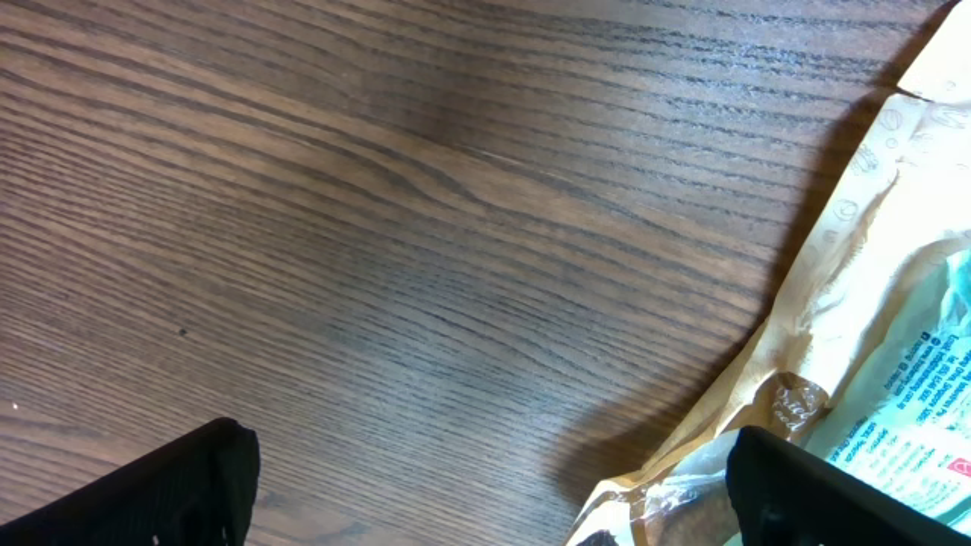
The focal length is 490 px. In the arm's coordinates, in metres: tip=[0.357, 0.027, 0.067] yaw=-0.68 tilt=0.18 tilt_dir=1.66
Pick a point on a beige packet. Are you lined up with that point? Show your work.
Beige packet: pixel (891, 226)
Where the gripper would land: (513, 305)
Gap right in the picture: about 0.100 m
Gap up in the picture: about 0.034 m
Picture right, in the arm's axes = (cos(yaw), sin(yaw)) = (cos(-0.68), sin(-0.68)) = (0.778, -0.629)
Picture up, in the arm's axes = (-sin(yaw), cos(yaw)) = (0.629, 0.778)
Move = gap right * picture right + gap up * picture up = 0.100 * (0.778, -0.629) + 0.034 * (0.629, 0.778) = (0.099, -0.036) m
New position = tip + move = (0.357, 0.027) + (0.099, -0.036) = (0.456, -0.009) m
Distance to move = sqrt(0.099^2 + (-0.036)^2) = 0.105 m
Lined up (within 0.02 m)? 0.105 >= 0.02, so no
